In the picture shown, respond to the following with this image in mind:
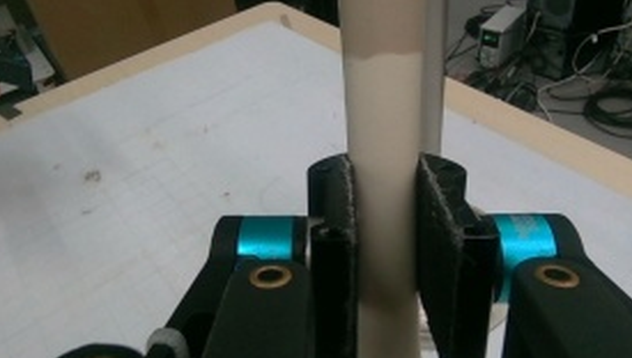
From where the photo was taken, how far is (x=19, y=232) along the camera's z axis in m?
0.476

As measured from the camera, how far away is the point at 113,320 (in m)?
0.386

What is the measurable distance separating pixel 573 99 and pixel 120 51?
169.0 cm

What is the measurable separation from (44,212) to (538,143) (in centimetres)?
49.3

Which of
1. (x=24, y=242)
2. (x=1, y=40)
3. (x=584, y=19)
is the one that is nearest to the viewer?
(x=24, y=242)

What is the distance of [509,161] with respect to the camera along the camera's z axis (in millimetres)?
462

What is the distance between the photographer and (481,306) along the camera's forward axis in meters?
0.076

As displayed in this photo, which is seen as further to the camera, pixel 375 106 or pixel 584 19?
pixel 584 19

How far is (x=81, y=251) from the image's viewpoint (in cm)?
44.5

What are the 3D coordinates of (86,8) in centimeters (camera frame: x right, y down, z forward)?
(-85.1, -63.6, 187.0)

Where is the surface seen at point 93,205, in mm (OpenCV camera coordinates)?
(-217, 26, 492)

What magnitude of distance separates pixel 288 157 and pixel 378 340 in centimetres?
40.8

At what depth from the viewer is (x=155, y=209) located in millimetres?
474

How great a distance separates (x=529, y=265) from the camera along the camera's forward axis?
0.225 ft

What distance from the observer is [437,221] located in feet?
0.274

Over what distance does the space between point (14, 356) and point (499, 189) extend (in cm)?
40.8

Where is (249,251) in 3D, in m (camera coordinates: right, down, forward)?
(-0.011, 0.012, 0.081)

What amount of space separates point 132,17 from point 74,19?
8.05 inches

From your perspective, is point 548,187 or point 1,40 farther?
point 1,40

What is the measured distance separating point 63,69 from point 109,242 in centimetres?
177.9

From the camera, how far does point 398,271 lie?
3.91 inches

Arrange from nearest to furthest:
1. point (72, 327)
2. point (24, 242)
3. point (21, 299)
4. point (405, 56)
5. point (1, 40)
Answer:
point (405, 56) < point (72, 327) < point (21, 299) < point (24, 242) < point (1, 40)

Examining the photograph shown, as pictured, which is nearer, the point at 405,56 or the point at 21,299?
the point at 405,56
